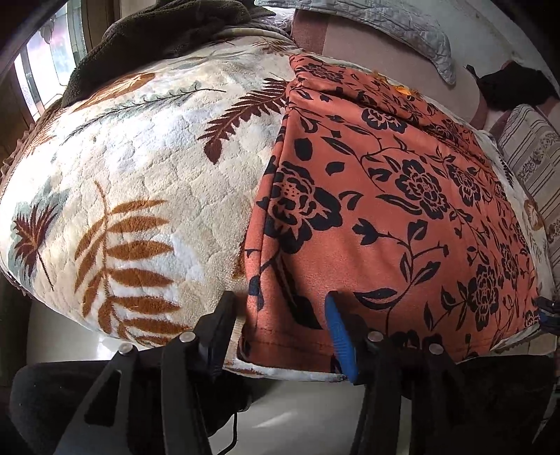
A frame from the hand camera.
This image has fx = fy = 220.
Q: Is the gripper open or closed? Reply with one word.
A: Open
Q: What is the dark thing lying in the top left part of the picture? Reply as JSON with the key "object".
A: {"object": "dark bunched-up cloth"}
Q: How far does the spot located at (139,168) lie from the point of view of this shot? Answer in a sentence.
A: The spot located at (139,168) is at a depth of 13.3 cm.
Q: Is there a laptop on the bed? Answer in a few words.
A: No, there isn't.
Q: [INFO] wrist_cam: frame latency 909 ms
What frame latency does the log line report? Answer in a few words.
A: 909 ms
